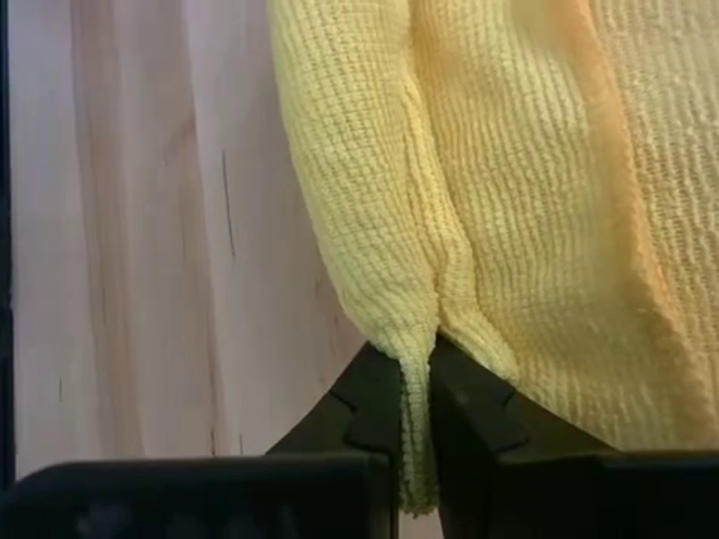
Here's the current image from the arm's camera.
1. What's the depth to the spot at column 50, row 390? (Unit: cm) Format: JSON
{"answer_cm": 19.2}
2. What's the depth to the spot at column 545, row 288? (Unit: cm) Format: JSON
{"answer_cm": 9.1}
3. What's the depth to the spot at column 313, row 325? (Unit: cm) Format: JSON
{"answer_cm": 12.5}
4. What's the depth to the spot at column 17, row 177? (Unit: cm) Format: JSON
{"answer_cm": 22.0}
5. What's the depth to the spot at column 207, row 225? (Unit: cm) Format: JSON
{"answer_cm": 15.0}
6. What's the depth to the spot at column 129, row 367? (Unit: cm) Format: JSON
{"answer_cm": 16.6}
